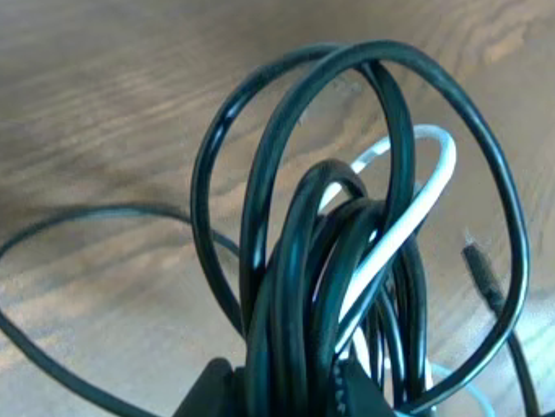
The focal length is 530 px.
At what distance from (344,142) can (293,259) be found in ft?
1.04

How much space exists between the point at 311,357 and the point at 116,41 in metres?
0.29

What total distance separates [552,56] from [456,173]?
27.9 cm

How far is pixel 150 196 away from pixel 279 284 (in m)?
0.23

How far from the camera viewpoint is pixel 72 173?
288mm

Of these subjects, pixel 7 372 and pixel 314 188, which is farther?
pixel 7 372

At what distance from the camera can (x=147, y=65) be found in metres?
0.33

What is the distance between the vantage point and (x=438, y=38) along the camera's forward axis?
0.51 meters

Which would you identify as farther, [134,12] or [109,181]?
[134,12]

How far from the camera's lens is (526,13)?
615 millimetres

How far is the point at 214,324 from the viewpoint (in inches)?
12.19

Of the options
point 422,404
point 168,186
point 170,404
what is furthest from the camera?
point 168,186

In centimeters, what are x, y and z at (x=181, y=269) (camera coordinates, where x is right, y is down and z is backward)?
(-5.5, 3.5, -30.8)

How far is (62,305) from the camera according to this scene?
269mm

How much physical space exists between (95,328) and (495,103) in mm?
438

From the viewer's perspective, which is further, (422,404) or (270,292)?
(422,404)

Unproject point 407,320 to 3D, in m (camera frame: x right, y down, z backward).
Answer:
(0.035, 0.030, -0.141)

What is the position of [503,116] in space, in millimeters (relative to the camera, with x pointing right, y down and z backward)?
(229, -93, -530)

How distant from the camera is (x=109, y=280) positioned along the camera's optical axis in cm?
28.4

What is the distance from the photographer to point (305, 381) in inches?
3.27

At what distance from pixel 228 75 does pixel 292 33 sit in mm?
75

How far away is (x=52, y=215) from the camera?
0.28 m

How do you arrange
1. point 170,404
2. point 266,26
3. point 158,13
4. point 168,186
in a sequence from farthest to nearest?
point 266,26, point 158,13, point 168,186, point 170,404
